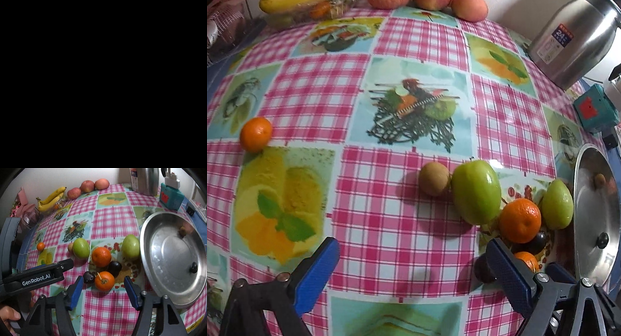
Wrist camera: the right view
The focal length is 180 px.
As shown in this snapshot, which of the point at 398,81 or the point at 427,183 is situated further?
the point at 398,81

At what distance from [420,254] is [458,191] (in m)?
0.060

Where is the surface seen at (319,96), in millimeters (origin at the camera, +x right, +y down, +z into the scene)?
(-97, -76, 161)

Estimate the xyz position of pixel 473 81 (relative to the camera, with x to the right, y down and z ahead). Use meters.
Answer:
(0.073, -0.109, 0.199)

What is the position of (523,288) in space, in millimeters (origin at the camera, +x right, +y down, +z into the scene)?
(49, 52, 56)

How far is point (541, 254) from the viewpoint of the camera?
149mm

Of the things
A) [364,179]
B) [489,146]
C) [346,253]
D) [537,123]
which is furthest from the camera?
[537,123]

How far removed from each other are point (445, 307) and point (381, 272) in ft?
0.216

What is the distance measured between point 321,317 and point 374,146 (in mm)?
160

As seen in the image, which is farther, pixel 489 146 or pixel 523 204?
pixel 489 146

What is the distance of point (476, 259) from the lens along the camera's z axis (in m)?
0.139

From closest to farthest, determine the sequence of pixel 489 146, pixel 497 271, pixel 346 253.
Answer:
pixel 497 271
pixel 346 253
pixel 489 146

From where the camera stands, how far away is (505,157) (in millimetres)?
174

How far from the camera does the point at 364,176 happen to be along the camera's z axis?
14.6 centimetres

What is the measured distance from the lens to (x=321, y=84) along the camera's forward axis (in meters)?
0.166

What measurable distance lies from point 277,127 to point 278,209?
0.083 meters

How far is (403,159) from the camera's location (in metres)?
0.155

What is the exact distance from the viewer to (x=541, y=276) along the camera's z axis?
0.059m

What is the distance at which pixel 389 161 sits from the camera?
0.153 m

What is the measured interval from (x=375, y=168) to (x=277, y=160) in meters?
0.097

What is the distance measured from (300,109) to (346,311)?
0.195 metres

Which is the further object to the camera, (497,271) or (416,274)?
(416,274)

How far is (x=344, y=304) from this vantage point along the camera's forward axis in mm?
109
